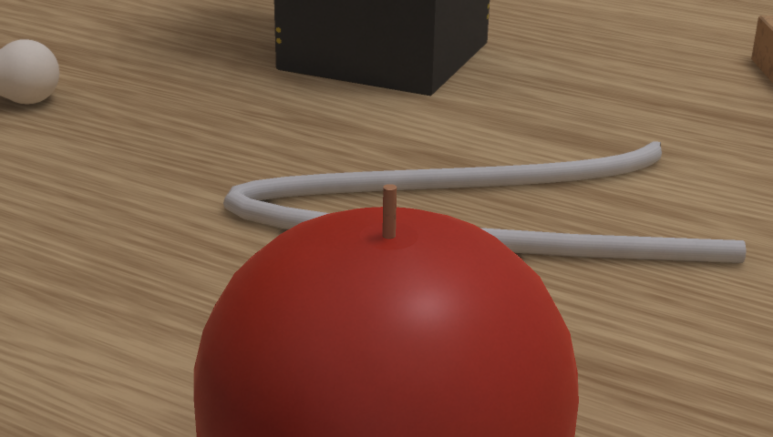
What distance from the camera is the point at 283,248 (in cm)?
22.4

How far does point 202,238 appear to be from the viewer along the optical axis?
1.192 feet

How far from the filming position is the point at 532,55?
1.691ft

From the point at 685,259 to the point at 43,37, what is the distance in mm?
313

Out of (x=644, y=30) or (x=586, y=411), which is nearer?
(x=586, y=411)

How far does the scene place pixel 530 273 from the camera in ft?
0.748

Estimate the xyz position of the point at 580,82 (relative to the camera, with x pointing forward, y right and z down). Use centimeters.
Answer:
(48.8, 8.1, -5.7)

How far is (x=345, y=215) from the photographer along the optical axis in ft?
0.757

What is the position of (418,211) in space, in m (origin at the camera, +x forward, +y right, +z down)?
(0.233, 0.006, -0.001)

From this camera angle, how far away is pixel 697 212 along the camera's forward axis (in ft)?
1.262

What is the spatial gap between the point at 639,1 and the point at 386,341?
1.408 ft

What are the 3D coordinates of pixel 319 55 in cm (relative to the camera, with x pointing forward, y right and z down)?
(48.3, -2.8, -6.7)

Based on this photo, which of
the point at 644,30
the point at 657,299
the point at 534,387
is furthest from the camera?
the point at 644,30

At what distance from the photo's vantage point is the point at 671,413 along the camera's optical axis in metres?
0.289

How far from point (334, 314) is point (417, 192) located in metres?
0.192

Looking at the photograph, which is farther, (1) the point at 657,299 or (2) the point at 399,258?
(1) the point at 657,299

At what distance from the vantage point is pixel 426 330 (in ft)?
0.664

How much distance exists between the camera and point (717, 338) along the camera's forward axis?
319mm

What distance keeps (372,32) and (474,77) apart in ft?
0.165

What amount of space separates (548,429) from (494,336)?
0.069 feet

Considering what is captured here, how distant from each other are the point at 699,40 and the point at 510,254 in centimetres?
34.4

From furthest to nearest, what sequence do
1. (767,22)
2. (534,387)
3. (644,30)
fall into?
(644,30) → (767,22) → (534,387)

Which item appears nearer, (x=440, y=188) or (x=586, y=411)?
(x=586, y=411)
